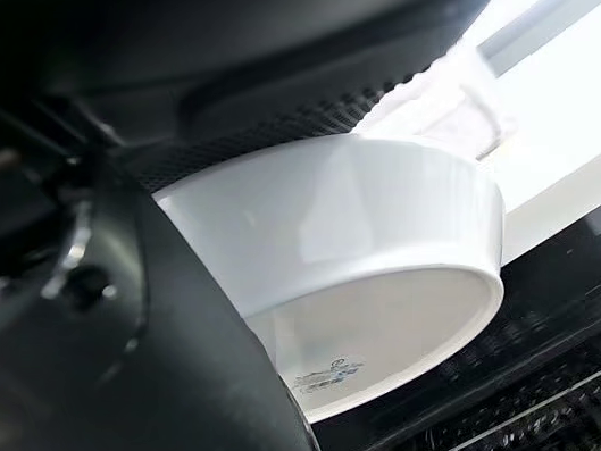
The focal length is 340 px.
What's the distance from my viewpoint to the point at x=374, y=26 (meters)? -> 0.056
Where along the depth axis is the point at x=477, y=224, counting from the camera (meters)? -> 0.107
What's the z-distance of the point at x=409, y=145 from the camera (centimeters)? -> 8.9
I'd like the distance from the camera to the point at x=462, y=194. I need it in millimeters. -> 102
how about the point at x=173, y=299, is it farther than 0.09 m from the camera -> no
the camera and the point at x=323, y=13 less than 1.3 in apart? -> no
